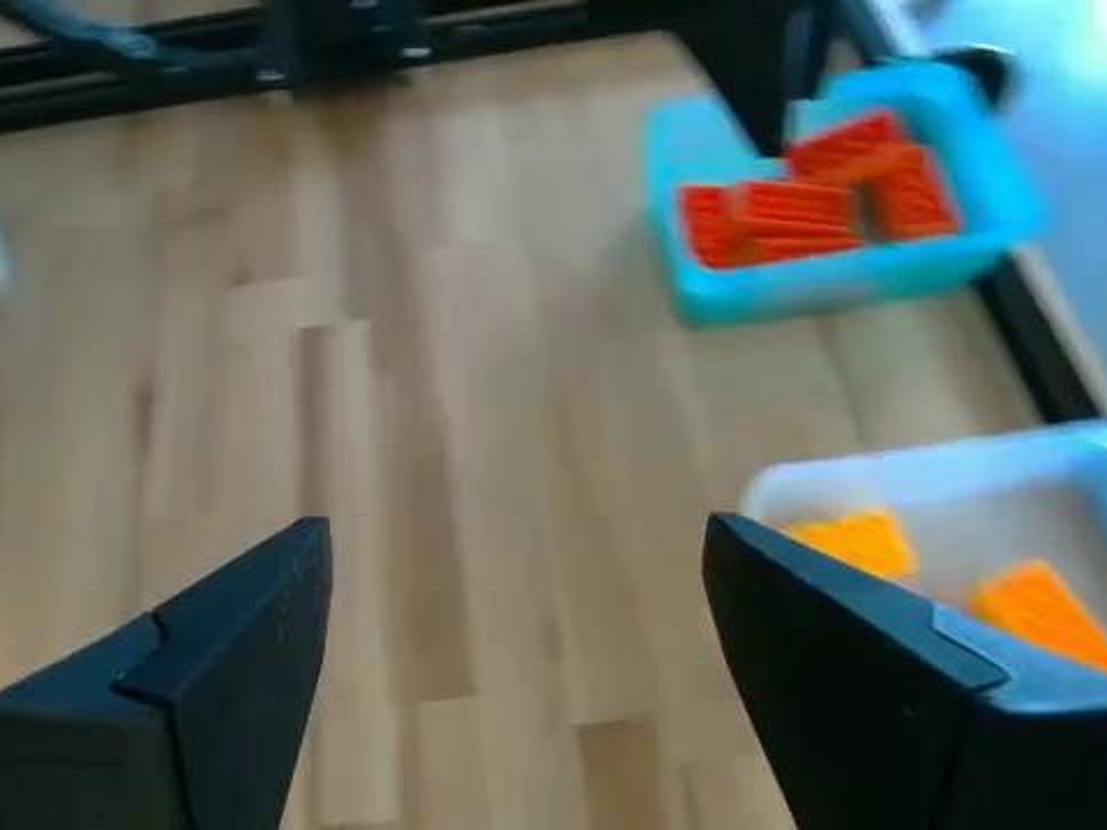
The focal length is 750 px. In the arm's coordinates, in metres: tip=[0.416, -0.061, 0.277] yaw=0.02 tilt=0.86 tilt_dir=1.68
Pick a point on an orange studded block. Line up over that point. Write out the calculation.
Orange studded block: at (838, 157)
Going straight down, the gripper lands at: (536, 739)
Offset right in the image ~ 0.196 m
Offset up in the image ~ 0.318 m
Image right, in the arm's axes = (cos(yaw), sin(yaw)) = (cos(0.02), sin(0.02)) = (1.000, 0.020)
Image up, in the arm's axes = (-sin(yaw), cos(yaw)) = (-0.020, 1.000)
Move = offset right * image right + offset up * image up = 0.196 * (1.000, 0.020) + 0.318 * (-0.020, 1.000) = (0.190, 0.322) m
Goal = tip + move = (0.416, -0.061) + (0.190, 0.322) = (0.606, 0.261) m
Distance to move = sqrt(0.190**2 + 0.322**2) = 0.374 m
Lined up before the move (within 0.02 m)? 0.374 >= 0.02, so no
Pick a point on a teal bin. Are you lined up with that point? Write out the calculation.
Teal bin: at (699, 151)
Going straight down, the gripper lands at: (536, 739)
Offset right in the image ~ 0.116 m
Offset up in the image ~ 0.330 m
Image right, in the arm's axes = (cos(yaw), sin(yaw)) = (cos(0.02), sin(0.02)) = (1.000, 0.020)
Image up, in the arm's axes = (-sin(yaw), cos(yaw)) = (-0.020, 1.000)
Move = offset right * image right + offset up * image up = 0.116 * (1.000, 0.020) + 0.330 * (-0.020, 1.000) = (0.109, 0.332) m
Goal = tip + move = (0.416, -0.061) + (0.109, 0.332) = (0.525, 0.271) m
Distance to move = sqrt(0.109**2 + 0.332**2) = 0.349 m
Lined up (within 0.02 m)? 0.349 >= 0.02, so no
